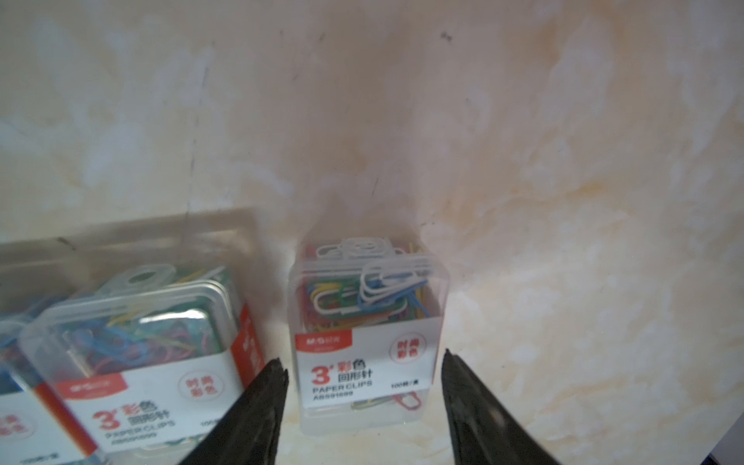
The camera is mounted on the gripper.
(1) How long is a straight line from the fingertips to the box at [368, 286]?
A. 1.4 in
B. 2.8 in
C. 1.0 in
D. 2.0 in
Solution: A
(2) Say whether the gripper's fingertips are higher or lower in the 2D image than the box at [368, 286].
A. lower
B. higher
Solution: A
